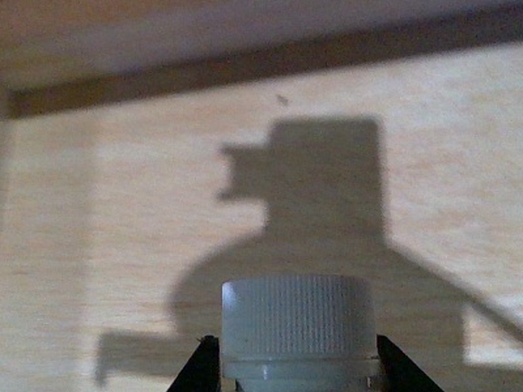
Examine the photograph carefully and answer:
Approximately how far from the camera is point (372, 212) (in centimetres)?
17.2

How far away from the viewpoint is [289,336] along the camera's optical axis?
82mm

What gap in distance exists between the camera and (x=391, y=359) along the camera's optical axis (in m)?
0.089

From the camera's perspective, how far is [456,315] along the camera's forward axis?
156mm

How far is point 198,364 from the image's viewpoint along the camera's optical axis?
0.086 meters

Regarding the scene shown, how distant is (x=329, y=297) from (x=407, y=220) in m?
0.091

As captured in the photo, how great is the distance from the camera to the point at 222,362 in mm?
86

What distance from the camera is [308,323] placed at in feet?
0.272

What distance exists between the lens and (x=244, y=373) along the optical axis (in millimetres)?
81

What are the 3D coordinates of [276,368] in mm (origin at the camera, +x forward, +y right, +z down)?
(80, 2, 27)

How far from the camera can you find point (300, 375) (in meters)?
0.079

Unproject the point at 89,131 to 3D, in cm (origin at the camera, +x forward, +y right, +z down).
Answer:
(20.5, -6.7, -2.5)

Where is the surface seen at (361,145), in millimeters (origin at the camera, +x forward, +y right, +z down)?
(180, 34, -17)
